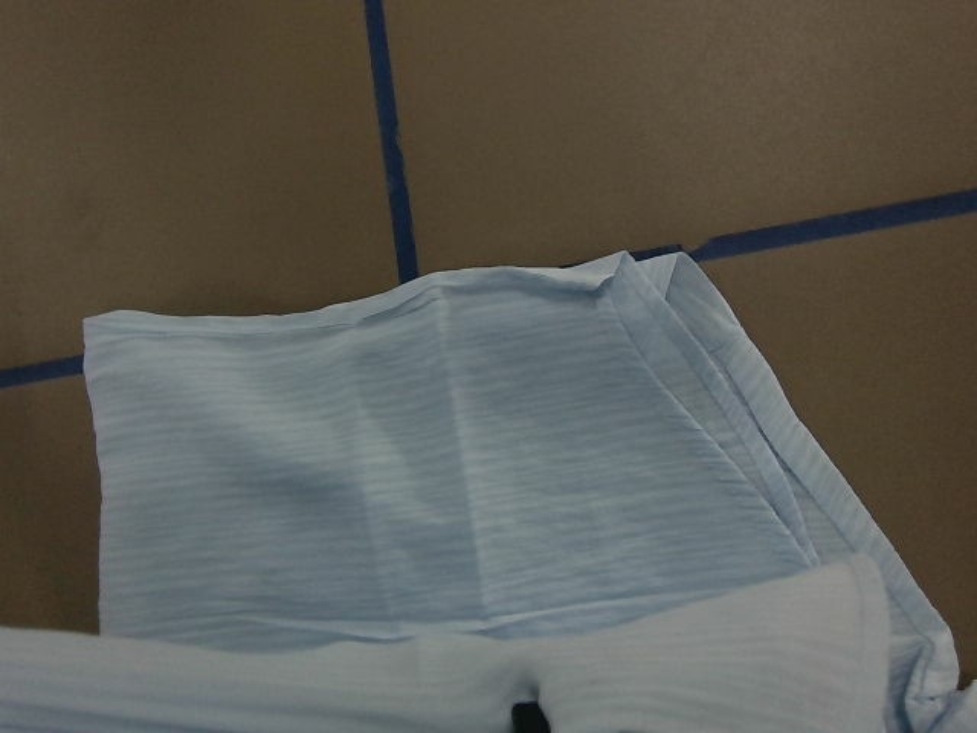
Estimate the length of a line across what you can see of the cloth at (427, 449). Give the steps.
Physical size ≈ 34.4 cm
Edge pixels: (94, 409), (856, 501)
Size in pixels = √((856 − 94)² + (501 − 409)²) = 768 px
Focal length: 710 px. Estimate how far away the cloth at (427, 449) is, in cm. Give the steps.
Distance from the camera = focal length × physical size ÷ size in pixels = 710 × 34.4 ÷ 768 = 31.8 cm
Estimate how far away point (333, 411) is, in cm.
32.9
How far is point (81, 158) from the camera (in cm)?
38.4
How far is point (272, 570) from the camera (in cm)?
32.1
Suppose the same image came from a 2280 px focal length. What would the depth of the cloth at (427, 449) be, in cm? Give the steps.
Distance from the camera = focal length × physical size ÷ size in pixels = 2280 × 34.4 ÷ 768 = 102.1 cm
